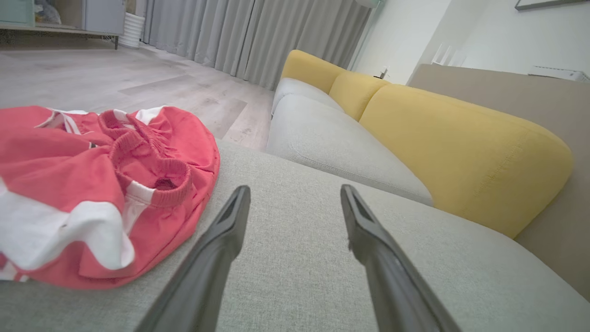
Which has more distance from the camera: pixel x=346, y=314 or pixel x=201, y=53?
pixel x=201, y=53
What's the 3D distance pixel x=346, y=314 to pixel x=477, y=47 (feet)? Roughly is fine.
7 feet
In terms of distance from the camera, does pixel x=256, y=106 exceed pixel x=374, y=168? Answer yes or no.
yes
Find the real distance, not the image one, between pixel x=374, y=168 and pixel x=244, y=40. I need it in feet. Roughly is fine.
11 feet
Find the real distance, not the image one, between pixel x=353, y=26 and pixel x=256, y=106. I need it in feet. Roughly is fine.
7 feet
